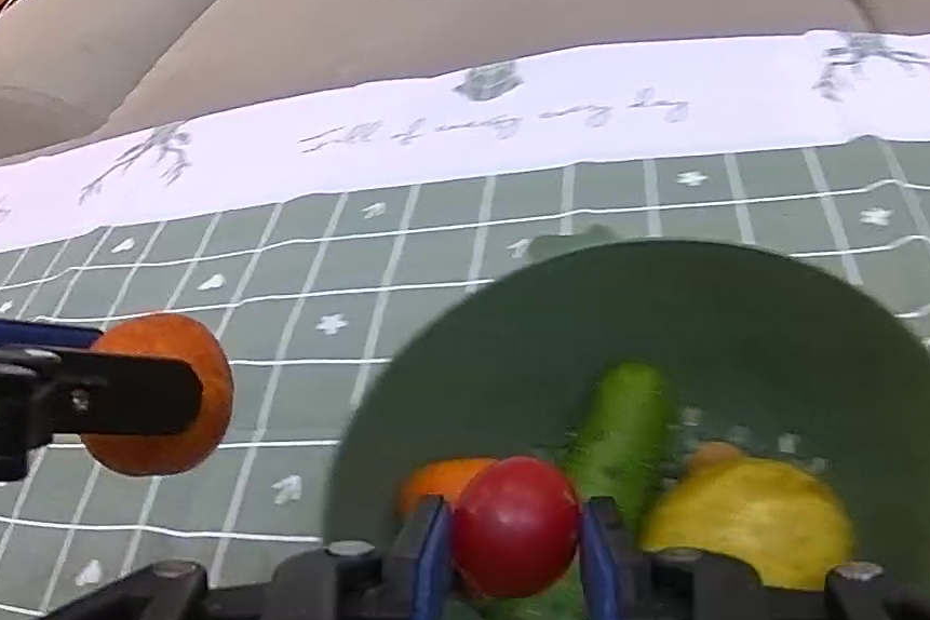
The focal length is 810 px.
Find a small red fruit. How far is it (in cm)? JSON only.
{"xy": [515, 524], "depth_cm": 14.0}
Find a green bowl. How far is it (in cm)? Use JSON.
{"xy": [746, 308], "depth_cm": 28.8}
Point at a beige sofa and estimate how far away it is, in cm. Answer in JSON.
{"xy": [638, 7], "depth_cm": 61.8}
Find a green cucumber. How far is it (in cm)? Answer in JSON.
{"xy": [623, 428], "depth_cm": 27.6}
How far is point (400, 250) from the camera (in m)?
0.452
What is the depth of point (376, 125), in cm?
56.5
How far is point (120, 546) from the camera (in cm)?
33.7
